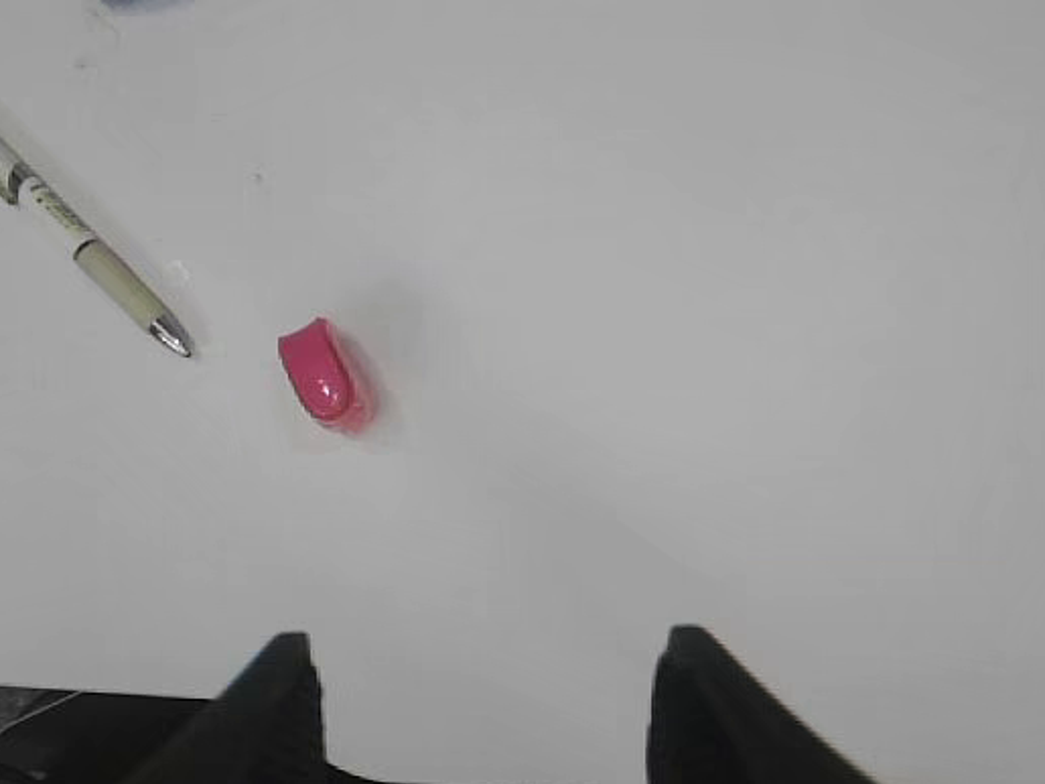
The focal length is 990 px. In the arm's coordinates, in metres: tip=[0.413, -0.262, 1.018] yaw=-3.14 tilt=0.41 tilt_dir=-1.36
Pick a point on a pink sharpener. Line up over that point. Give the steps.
Pink sharpener: pixel (327, 374)
Where the gripper would land: (527, 504)
Gap right in the image ≈ -0.065 m
Gap up in the image ≈ 0.045 m
Image right, in the arm's axes = (cos(yaw), sin(yaw)) = (cos(-3.14), sin(-3.14)) = (-1.000, -0.002)
Image up, in the arm's axes = (-sin(yaw), cos(yaw)) = (0.002, -1.000)
Move = gap right × image right + gap up × image up = -0.065 × (-1.000, -0.002) + 0.045 × (0.002, -1.000) = (0.065, -0.045) m
Goal = tip + move = (0.413, -0.262) + (0.065, -0.045) = (0.478, -0.307) m
Distance to move = √(0.065² + (-0.045)²) = 0.079 m
Lined up before the move (within 0.02 m)? 0.079 ≥ 0.02, so no
